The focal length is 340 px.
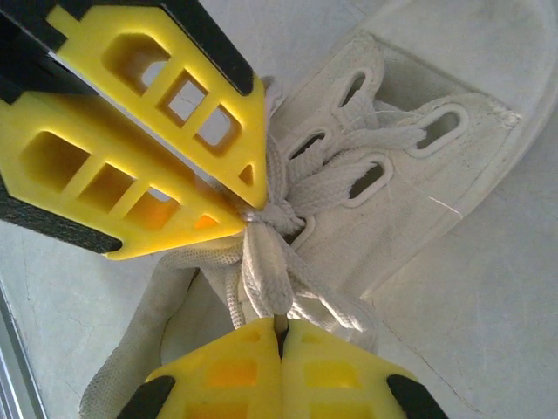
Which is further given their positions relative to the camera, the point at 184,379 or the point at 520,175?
the point at 520,175

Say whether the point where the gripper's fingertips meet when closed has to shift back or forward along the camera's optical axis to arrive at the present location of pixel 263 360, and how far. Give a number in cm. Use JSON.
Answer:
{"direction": "back", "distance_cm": 2.3}

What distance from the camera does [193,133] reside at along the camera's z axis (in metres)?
0.079

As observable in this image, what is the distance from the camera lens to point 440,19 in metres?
0.125

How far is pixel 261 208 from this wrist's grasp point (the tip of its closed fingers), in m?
0.037

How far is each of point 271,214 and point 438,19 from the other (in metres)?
0.097

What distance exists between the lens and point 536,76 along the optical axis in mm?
112

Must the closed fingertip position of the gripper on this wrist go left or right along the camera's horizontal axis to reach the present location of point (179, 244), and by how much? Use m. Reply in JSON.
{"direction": "left", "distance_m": 0.028}

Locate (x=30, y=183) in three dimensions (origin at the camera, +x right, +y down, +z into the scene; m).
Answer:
(-0.050, -0.005, 0.069)

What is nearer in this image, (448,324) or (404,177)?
(404,177)

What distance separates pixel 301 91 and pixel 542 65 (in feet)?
0.289

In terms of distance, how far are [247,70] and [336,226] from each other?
0.200 feet

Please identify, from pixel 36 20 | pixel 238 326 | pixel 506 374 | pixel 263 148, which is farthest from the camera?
pixel 506 374

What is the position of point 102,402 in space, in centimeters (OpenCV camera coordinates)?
(-6.5, 7.3, 12.9)

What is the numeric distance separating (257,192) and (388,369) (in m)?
0.054

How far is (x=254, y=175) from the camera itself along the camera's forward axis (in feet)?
0.305

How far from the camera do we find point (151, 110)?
0.071m

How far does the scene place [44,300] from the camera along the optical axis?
0.893 feet

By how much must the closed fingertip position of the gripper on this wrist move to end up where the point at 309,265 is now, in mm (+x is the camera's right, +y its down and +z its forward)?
(10, -16, 24)

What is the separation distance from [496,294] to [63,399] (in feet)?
0.985

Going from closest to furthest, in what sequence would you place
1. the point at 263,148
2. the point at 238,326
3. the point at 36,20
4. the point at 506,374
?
the point at 36,20
the point at 263,148
the point at 238,326
the point at 506,374

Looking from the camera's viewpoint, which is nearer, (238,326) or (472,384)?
(238,326)

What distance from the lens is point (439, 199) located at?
0.406 ft

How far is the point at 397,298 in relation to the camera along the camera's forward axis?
17.2cm

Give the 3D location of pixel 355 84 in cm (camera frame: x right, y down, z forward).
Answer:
(3.3, -5.1, 13.9)

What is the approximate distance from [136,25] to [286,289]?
66 mm

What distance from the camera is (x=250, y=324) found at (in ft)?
0.286
